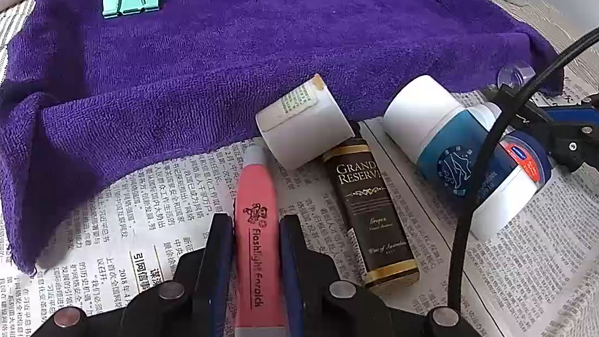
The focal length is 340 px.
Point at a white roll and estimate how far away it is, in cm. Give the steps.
Position in the image: (304, 123)
Edge pixels: (267, 145), (337, 103)
Apparent span = √((337 − 267)² + (145 − 103)²) = 82 px
Actual span ≈ 3.1 cm
Depth = focal length × actual span / apparent span = 340 × 3.1 / 82 = 12.9 cm
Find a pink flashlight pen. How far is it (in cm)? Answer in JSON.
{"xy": [257, 253], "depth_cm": 10.8}
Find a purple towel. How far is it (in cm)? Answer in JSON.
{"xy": [260, 21], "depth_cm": 21.5}
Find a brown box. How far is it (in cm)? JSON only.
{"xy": [373, 214], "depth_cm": 12.4}
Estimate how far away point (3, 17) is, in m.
0.241
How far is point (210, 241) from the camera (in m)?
0.100
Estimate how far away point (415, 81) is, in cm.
13.9
